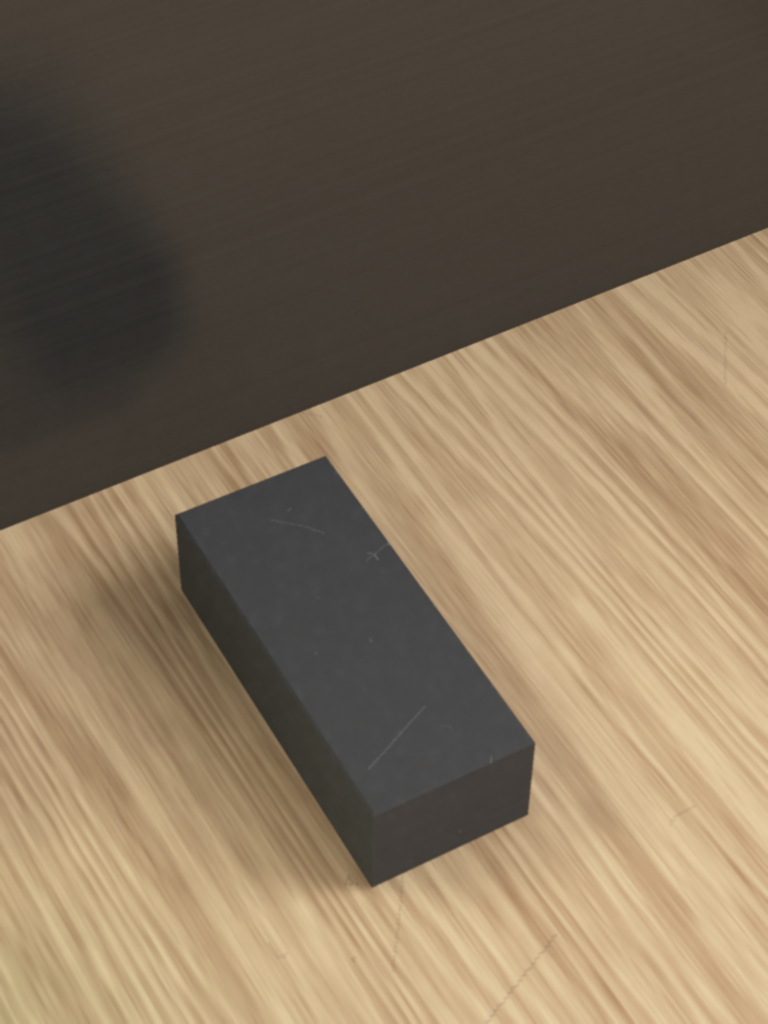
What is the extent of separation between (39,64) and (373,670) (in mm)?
144

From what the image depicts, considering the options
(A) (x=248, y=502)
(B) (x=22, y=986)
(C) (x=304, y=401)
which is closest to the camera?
(B) (x=22, y=986)

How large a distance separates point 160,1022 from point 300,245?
0.184 m

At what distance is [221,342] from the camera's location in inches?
21.20

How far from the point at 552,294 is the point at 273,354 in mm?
84

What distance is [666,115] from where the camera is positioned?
0.566 metres

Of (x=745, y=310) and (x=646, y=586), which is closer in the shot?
(x=646, y=586)

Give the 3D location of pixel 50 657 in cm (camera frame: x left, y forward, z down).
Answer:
(7.7, 51.8, 3.3)

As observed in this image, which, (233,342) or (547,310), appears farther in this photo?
(547,310)

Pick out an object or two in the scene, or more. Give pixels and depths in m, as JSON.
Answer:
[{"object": "block", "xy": [354, 670], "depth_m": 0.481}]

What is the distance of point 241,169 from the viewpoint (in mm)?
503

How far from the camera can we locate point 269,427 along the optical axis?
0.567m

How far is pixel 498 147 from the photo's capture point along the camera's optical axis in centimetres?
54.2

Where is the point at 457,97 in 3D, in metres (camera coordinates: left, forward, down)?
(-0.017, 0.523, -0.096)

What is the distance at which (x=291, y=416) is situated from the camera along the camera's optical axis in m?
0.570

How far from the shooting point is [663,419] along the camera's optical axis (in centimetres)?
57.1

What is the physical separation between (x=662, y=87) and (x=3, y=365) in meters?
0.178

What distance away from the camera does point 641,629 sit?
1.723 feet
